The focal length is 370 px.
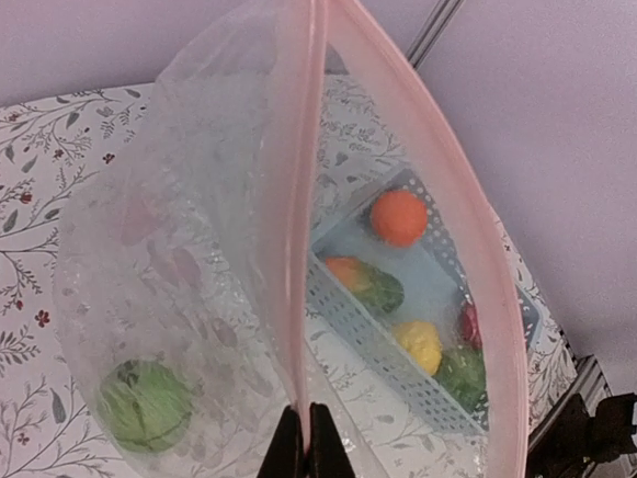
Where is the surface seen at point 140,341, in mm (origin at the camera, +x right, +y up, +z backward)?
(-178, -104, -338)

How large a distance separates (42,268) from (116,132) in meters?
0.207

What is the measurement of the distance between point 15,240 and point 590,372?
92.2cm

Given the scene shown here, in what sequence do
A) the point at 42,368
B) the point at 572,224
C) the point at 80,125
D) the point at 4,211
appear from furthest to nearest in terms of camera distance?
the point at 572,224
the point at 80,125
the point at 4,211
the point at 42,368

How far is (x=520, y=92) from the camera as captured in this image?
1.949 feet

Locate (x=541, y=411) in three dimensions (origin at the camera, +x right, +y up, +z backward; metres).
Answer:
(0.348, -0.269, -0.471)

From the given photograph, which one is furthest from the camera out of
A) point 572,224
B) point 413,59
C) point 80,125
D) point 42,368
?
point 413,59

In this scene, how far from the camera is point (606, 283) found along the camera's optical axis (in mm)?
537

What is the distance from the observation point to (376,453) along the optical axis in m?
0.363

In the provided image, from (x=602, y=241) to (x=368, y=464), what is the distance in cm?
53.6

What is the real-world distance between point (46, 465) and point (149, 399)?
12.8cm

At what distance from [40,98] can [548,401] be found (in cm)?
90.9

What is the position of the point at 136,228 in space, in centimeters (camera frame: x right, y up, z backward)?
(-20.0, 1.1, -37.9)

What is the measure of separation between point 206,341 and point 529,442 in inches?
18.80

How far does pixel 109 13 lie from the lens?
0.370 m

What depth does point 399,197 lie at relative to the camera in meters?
0.485

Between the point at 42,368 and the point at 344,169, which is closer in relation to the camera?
the point at 42,368

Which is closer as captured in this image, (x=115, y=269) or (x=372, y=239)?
(x=115, y=269)

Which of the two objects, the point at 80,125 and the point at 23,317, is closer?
the point at 23,317

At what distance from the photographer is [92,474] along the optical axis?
253mm

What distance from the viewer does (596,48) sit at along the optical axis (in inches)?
17.44

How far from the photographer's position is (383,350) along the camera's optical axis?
1.349 ft

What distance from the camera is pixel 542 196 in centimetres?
61.6
